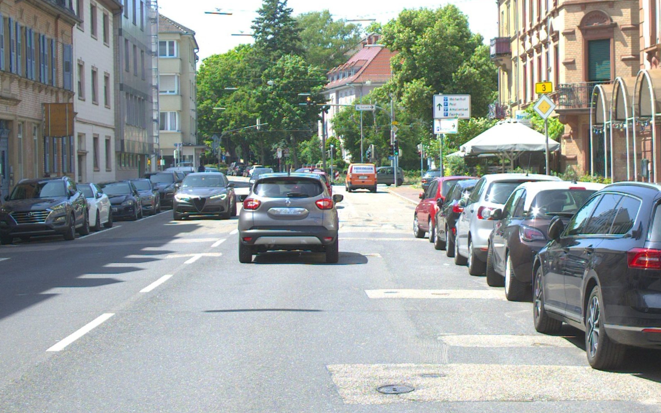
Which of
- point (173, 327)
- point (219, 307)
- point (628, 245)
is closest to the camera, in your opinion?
point (628, 245)

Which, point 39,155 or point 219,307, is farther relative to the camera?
point 39,155

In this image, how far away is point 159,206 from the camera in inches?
2165

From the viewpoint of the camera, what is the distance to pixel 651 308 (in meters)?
10.2

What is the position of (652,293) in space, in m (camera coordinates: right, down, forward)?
(2.30, 0.62, 10.18)

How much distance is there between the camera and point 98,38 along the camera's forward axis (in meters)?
63.1

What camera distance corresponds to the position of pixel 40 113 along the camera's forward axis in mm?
50842

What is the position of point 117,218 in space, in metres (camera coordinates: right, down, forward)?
(-6.49, 0.37, 43.57)

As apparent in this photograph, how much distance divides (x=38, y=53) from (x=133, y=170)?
23.4 meters

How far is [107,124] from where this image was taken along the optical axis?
65.1 m

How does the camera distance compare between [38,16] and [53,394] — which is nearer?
[53,394]

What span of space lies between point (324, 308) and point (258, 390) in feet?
20.9

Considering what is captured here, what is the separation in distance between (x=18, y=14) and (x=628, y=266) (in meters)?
39.5

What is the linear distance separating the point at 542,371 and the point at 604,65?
45.4 meters

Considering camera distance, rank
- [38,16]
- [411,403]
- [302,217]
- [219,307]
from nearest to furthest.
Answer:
1. [411,403]
2. [219,307]
3. [302,217]
4. [38,16]

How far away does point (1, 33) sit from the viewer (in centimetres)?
4459

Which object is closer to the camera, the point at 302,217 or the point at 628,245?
the point at 628,245

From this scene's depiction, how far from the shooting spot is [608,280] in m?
10.3

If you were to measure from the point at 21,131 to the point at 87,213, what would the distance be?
12280 mm

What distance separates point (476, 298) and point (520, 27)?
2365 inches

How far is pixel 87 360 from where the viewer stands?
1169 centimetres

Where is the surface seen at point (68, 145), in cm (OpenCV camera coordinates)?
(-1026, -235, 5593)

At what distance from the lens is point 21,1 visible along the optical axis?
1851 inches
